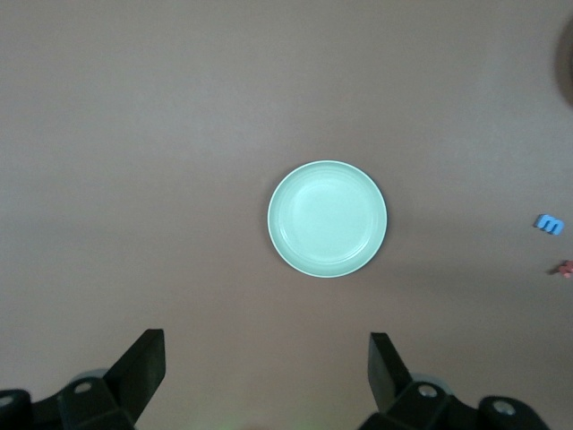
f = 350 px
Width across the pale mint-green round plate at (327, 219), please. (Unit: cm) Answer in a sentence. The width across the pale mint-green round plate at (327, 219) works out to 19.9 cm.
Could you estimate how far the pale mint-green round plate at (327, 219) is from the camera (cm)? Answer in a sentence. Seen from the camera, the pale mint-green round plate at (327, 219) lies at a depth of 60.6 cm.
